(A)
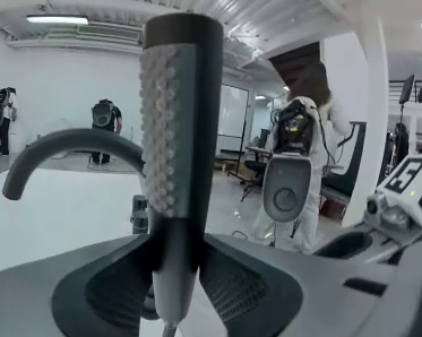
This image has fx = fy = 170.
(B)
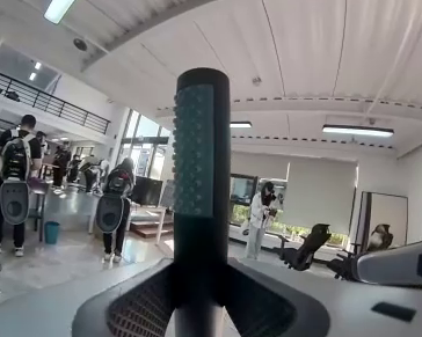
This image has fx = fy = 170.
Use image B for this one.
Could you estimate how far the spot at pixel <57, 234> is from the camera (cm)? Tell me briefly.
The spot at pixel <57, 234> sits 185 centimetres from the camera.
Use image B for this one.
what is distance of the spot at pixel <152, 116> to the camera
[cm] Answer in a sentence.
The spot at pixel <152, 116> is at a depth of 393 centimetres.
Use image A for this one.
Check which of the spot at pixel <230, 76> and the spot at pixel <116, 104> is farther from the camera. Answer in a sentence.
Of the spot at pixel <230, 76> and the spot at pixel <116, 104>, the more remote from the camera is the spot at pixel <230, 76>.
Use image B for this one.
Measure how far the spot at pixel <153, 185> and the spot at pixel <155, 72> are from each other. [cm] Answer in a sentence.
Going straight from the spot at pixel <153, 185> to the spot at pixel <155, 72> covers 188 centimetres.
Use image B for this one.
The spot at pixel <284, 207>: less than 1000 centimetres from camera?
yes
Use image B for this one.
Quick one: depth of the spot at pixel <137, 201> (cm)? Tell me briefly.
The depth of the spot at pixel <137, 201> is 273 centimetres.
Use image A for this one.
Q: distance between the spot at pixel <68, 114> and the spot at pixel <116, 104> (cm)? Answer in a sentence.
The real-world distance between the spot at pixel <68, 114> and the spot at pixel <116, 104> is approximately 116 centimetres.
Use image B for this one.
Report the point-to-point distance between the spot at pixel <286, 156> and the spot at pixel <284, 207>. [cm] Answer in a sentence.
The spot at pixel <286, 156> and the spot at pixel <284, 207> are 140 centimetres apart.
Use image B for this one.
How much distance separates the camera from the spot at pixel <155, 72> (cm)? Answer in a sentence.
By my estimate, the spot at pixel <155, 72> is 253 centimetres from the camera.
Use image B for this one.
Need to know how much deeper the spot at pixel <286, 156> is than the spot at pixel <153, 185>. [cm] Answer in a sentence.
The spot at pixel <286, 156> sits deeper in the scene than the spot at pixel <153, 185>, by 185 centimetres.
